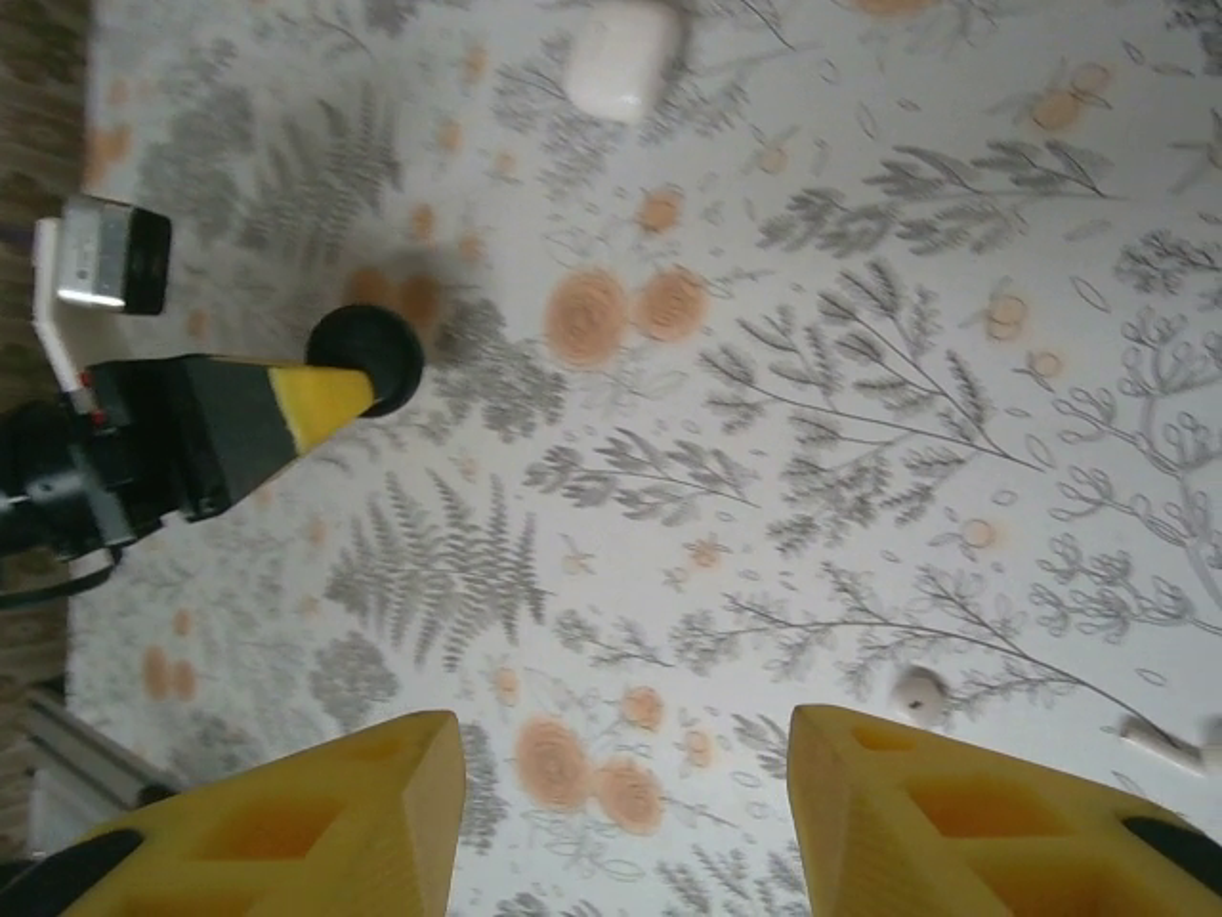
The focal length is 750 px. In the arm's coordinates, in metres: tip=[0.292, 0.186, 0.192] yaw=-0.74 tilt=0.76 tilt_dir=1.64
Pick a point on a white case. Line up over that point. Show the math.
White case: pixel (621, 54)
Going straight down, the gripper lands at: (933, 589)
Error right in the image: about -0.096 m
Error up in the image: about 0.200 m
Image right, in the arm's axes = (cos(yaw), sin(yaw)) = (cos(-0.74), sin(-0.74)) = (0.738, -0.674)
Image up, in the arm's axes = (-sin(yaw), cos(yaw)) = (0.674, 0.738)
Move = error right * image right + error up * image up = -0.096 * (0.738, -0.674) + 0.200 * (0.674, 0.738) = (0.064, 0.212) m
New position = tip + move = (0.292, 0.186) + (0.064, 0.212) = (0.356, 0.398) m
Length of the move = sqrt(0.064^2 + 0.212^2) = 0.221 m
Lined up to begin with (within 0.02 m)? 0.221 >= 0.02, so no
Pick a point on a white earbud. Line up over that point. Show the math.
White earbud: pixel (1152, 730)
Going straight down, the gripper lands at: (933, 589)
Error right in the image: about 0.057 m
Error up in the image: about -0.037 m
Image right, in the arm's axes = (cos(yaw), sin(yaw)) = (cos(-0.74), sin(-0.74)) = (0.738, -0.674)
Image up, in the arm's axes = (-sin(yaw), cos(yaw)) = (0.674, 0.738)
Move = error right * image right + error up * image up = 0.057 * (0.738, -0.674) + (-0.037) * (0.674, 0.738) = (0.017, -0.066) m
New position = tip + move = (0.292, 0.186) + (0.017, -0.066) = (0.309, 0.120) m
Length of the move = sqrt(0.017^2 + (-0.066)^2) = 0.068 m
Lined up to begin with (within 0.02 m)? 0.068 >= 0.02, so no
